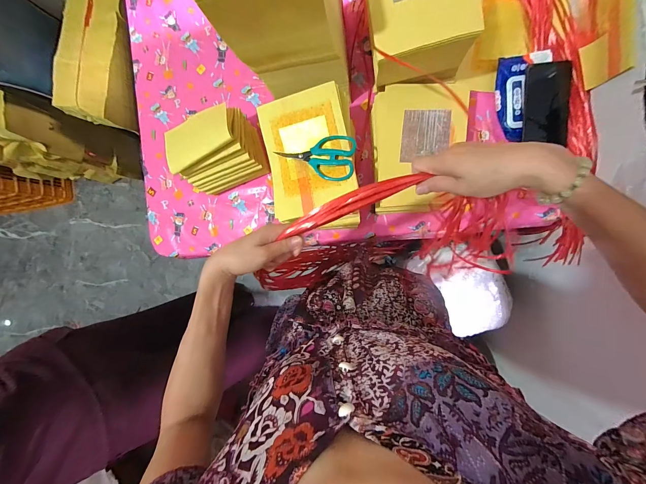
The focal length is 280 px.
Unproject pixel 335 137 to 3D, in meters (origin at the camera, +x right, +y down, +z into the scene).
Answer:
(0.024, -0.194, 0.526)

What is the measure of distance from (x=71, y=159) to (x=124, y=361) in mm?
1070

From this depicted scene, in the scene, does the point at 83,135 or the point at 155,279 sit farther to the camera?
the point at 155,279

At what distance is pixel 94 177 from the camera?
4.719 feet

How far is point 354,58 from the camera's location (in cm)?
63.9

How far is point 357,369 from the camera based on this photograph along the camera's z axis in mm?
260

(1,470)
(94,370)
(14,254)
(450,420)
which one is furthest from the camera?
(14,254)

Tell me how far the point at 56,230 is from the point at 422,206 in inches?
79.54

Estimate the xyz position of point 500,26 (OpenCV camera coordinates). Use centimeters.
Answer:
(36.4, -44.3, 58.2)

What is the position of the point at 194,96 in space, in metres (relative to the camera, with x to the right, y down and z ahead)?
(-0.319, -0.362, 0.705)

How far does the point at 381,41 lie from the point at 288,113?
19.6 centimetres

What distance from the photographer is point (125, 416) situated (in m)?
0.606

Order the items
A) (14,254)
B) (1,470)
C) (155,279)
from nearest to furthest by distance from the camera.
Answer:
(1,470), (155,279), (14,254)

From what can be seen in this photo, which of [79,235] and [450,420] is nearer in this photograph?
[450,420]

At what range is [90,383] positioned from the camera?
590mm

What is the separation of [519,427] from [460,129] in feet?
1.694

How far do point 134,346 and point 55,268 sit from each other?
4.567 feet

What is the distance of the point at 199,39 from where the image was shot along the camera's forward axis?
0.692m

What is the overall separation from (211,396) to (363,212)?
0.439 metres

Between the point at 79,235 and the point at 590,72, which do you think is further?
the point at 79,235

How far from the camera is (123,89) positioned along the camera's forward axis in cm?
96.2

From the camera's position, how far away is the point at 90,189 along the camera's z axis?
1595 millimetres

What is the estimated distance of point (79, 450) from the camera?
559 millimetres
